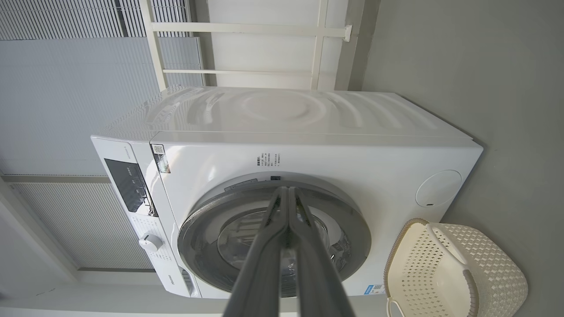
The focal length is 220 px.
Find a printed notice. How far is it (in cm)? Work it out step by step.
Pixel: (269, 159)
Opposite edges: (257, 159), (280, 159)
Size in pixels = 280 − 257 = 23 px
Actual size ≈ 4.5 cm
Distance from the camera = focal length × actual size / size in pixels = 220 × 4.5 / 23 = 43.0 cm
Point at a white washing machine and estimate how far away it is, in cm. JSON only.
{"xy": [200, 152], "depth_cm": 39.9}
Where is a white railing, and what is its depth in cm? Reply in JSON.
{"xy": [318, 31], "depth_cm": 94.7}
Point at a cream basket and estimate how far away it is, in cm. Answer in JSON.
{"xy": [453, 278], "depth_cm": 52.2}
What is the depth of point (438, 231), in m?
0.410
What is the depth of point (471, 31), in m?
0.452
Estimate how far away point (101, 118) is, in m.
1.200
